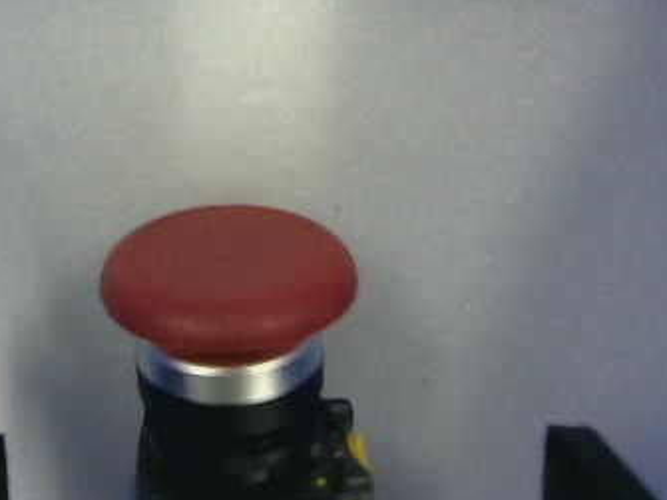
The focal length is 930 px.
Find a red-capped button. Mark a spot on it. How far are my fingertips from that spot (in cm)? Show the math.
Where the fingertips would meet: at (271, 457), depth: about 16.0 cm
Red-capped button: at (220, 283), depth: about 13.6 cm
Forward = object depth - fingertip depth = 13.6 - 16.0 = -2.4 cm
Right of the fingertips: about -0.9 cm
Down from the fingertips: about -3.4 cm
Straight-line distance = sqrt(forward^2 + right^2 + down^2) = sqrt((-2.4)^2 + (-0.9)^2 + (-3.4)^2) = 4.3 cm
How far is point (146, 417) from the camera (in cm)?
14.5
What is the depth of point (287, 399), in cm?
13.6
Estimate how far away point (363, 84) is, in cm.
15.5
